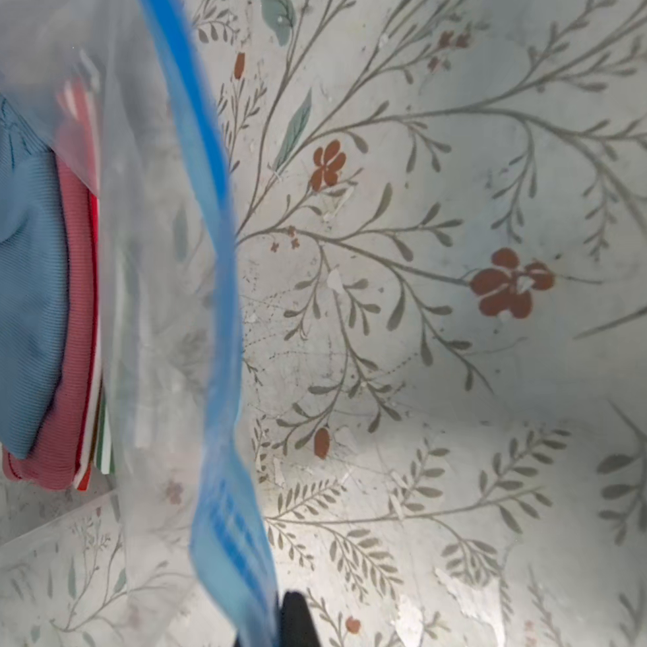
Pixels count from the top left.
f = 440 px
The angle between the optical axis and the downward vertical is 37°.
